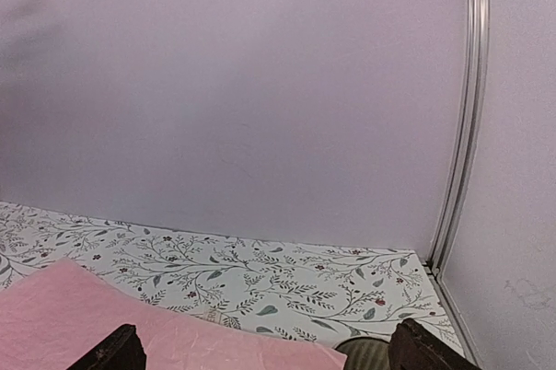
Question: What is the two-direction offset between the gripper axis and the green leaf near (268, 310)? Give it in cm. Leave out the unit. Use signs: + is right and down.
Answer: 0.8, 25.7

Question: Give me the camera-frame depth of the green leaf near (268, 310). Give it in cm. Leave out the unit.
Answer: 42.1

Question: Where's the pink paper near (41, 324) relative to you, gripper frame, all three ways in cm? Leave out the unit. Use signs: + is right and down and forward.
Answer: -31.1, 23.5, 15.7

